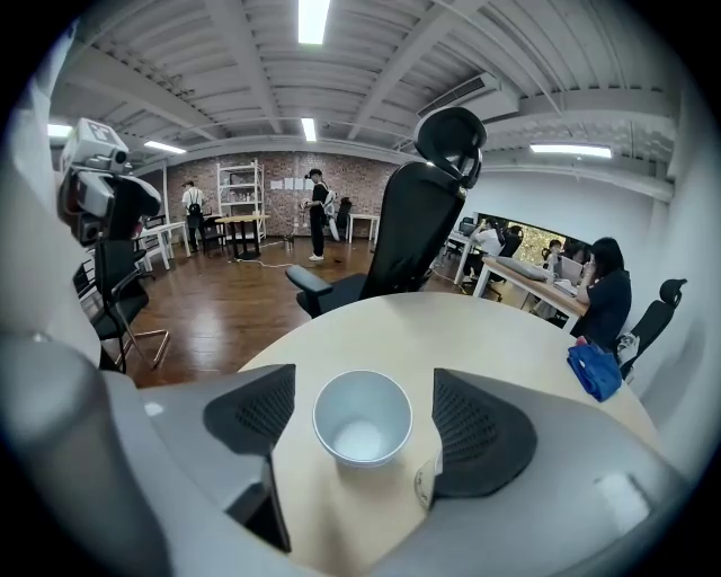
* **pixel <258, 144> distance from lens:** 310 cm
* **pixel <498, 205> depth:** 296 cm
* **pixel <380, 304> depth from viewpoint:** 44 cm
